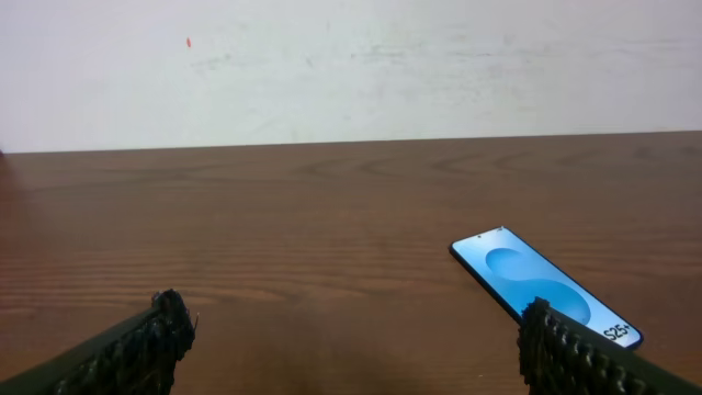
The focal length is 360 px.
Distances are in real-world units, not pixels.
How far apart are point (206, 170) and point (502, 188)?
42.0 cm

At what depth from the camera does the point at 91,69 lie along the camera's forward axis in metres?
0.52

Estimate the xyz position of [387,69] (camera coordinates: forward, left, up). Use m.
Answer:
(0.548, -0.052, 0.198)

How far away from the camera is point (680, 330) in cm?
28.1

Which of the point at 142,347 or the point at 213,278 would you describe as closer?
the point at 142,347

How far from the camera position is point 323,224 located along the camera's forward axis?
41.1 centimetres

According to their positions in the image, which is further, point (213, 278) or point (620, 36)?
point (620, 36)

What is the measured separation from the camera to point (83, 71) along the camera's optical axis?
521 millimetres

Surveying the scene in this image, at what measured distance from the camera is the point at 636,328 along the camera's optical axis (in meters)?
0.28

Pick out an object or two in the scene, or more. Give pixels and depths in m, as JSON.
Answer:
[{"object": "phone", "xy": [538, 286], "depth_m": 0.314}, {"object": "pale wall", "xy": [351, 66], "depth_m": 0.543}]

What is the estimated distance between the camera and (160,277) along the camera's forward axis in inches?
13.41

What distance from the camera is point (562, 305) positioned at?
29.6 centimetres

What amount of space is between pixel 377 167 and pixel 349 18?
21.7 cm

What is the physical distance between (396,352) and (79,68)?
1.931 feet

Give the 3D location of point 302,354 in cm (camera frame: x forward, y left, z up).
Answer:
(26.9, 3.9, -11.9)

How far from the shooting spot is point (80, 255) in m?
0.37

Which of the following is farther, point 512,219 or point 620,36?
point 620,36

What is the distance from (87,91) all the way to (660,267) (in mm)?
766
